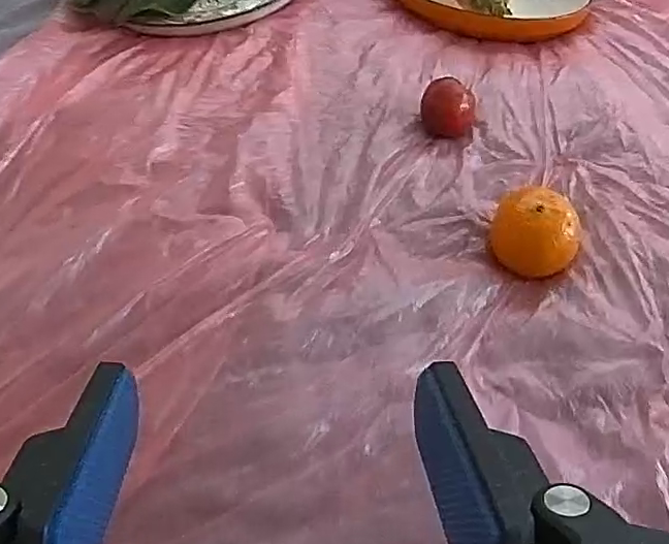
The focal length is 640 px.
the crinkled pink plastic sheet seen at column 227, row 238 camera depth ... 29.3 centimeters
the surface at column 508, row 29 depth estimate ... 42.6 centimeters
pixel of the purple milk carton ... purple milk carton not visible
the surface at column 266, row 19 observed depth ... 43.0 centimeters
